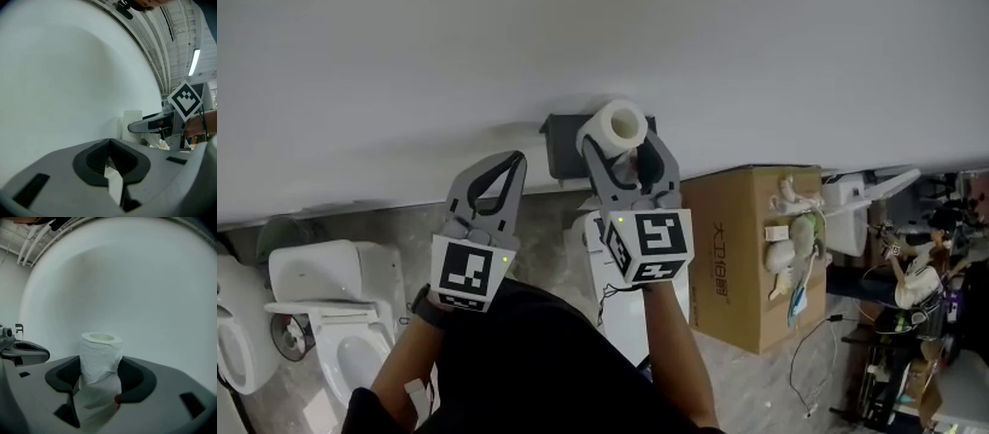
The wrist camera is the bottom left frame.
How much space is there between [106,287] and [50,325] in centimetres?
23.2

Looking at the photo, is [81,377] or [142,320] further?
[142,320]

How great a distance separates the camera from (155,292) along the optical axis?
0.125 metres

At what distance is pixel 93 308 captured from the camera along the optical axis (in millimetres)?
148

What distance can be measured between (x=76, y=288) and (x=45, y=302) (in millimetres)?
191

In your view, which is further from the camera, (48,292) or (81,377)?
(48,292)

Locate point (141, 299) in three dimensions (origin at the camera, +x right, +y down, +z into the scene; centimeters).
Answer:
(7.3, -5.5, 13.0)

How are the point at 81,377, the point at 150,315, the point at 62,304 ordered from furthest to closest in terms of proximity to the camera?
the point at 62,304, the point at 150,315, the point at 81,377

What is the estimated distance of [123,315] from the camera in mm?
135

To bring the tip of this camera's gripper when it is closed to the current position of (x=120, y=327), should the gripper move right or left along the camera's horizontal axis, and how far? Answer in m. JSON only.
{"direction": "right", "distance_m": 0.048}

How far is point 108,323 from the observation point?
0.140 meters

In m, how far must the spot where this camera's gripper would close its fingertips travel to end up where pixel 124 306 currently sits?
0.113

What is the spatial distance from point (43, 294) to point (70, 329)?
0.274 meters

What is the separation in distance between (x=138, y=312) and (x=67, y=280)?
0.255 metres

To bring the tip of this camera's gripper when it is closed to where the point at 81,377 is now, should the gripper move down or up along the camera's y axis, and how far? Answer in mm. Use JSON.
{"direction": "down", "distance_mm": 29}

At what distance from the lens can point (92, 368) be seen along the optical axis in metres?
0.068

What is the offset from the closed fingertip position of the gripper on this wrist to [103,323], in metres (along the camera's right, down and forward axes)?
(0.010, -0.055, 0.037)

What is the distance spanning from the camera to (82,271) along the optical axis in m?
0.160

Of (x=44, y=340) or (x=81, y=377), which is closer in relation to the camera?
(x=81, y=377)

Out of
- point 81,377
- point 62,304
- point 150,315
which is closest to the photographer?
point 81,377

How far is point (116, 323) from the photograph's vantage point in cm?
13.7

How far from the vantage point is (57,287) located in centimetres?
18.5

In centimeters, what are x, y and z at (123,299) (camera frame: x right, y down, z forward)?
(3.4, -5.7, 13.6)

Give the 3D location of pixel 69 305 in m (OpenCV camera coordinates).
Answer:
(-0.115, -0.063, 0.165)

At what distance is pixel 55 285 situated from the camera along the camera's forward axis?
188 millimetres

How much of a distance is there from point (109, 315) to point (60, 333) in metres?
0.164

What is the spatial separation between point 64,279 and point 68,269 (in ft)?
0.169
